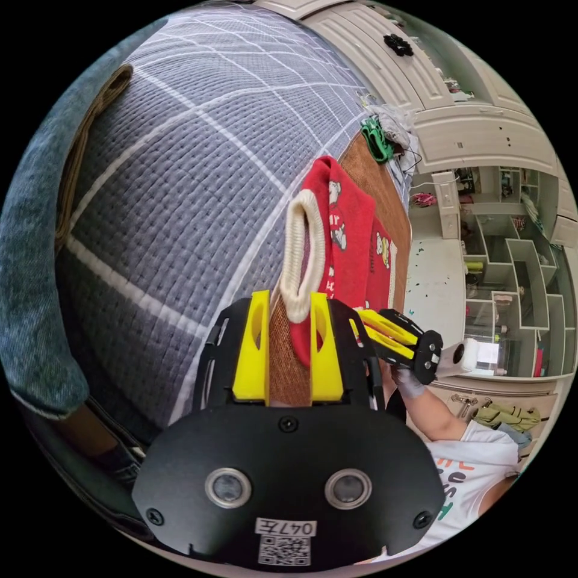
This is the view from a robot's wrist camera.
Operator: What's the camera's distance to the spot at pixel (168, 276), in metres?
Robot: Maybe 0.199 metres.
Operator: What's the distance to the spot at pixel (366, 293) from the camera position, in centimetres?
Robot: About 59.9 centimetres from the camera.
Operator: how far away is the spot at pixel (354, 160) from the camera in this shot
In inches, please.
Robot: Roughly 23.3 inches.
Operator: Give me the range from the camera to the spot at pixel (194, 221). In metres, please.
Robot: It's roughly 0.219 metres from the lens.
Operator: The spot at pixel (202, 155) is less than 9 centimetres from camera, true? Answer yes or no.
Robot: no
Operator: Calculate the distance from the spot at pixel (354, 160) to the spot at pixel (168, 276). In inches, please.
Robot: I'd say 32.8 inches.
